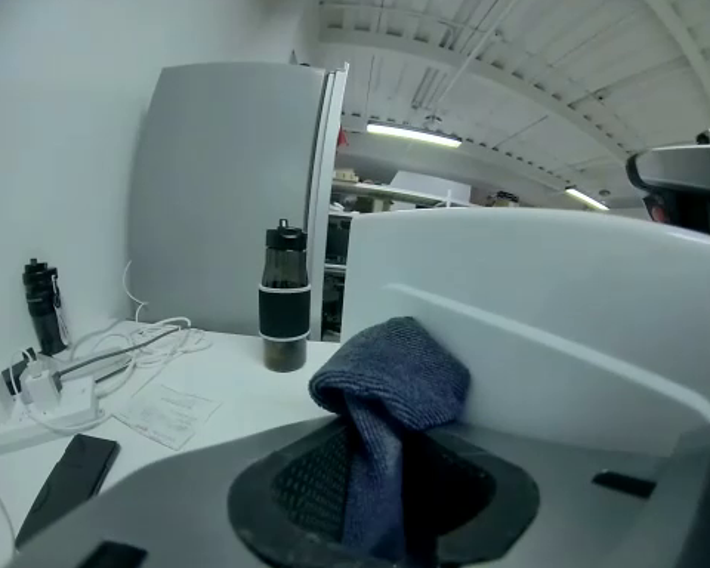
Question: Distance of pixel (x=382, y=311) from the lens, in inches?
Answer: 5.5

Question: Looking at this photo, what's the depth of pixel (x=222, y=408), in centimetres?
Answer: 27.3

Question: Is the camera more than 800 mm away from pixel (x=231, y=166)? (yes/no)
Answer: No.

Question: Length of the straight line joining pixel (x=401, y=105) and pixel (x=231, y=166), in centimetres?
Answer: 296.3

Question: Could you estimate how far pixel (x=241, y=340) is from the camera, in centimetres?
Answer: 49.9

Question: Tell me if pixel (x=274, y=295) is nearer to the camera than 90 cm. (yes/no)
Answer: Yes.

